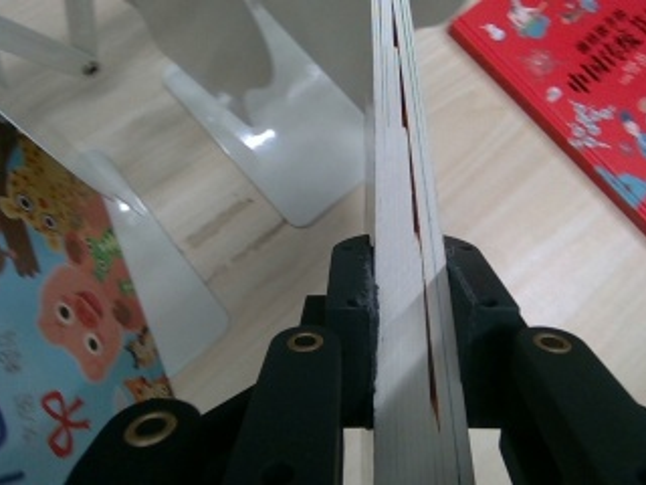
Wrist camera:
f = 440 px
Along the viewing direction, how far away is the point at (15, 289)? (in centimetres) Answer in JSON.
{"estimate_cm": 17.1}

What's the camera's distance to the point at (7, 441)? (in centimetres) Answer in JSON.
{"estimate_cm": 14.1}

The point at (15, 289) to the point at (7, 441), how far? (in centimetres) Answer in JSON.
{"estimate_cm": 5.5}

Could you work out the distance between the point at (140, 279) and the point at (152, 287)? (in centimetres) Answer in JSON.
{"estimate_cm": 0.8}

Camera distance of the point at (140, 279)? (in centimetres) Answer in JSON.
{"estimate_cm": 25.9}

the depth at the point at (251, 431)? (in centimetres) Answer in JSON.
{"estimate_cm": 5.4}

